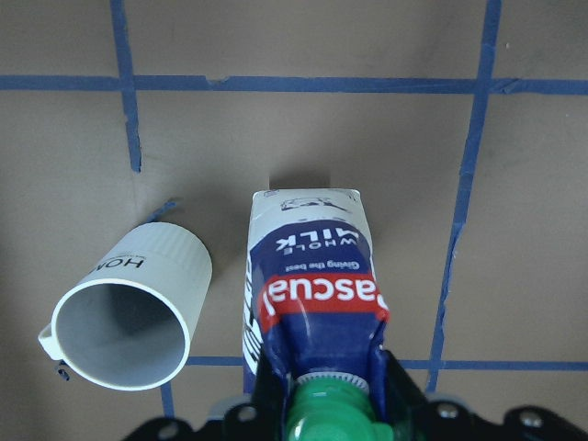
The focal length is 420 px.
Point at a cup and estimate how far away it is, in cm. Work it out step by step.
Position in the image: (121, 328)
Edge pixels: (92, 382), (183, 228)
Apparent size = √((183 − 92)² + (382 − 228)²) = 179 px
Real size ≈ 12.2 cm
Distance = focal length × real size / apparent size = 420 × 12.2 / 179 = 28.6 cm
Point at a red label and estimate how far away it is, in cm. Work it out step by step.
Position in the image: (319, 291)
Edge pixels: (257, 305), (380, 294)
Apparent size = √((380 − 257)² + (305 − 294)²) = 123 px
Real size ≈ 4.4 cm
Distance = focal length × real size / apparent size = 420 × 4.4 / 123 = 15.0 cm
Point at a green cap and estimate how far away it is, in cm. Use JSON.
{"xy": [332, 409], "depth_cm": 12.8}
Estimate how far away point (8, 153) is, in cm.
31.4
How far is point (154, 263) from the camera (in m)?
0.273
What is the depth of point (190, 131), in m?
0.308
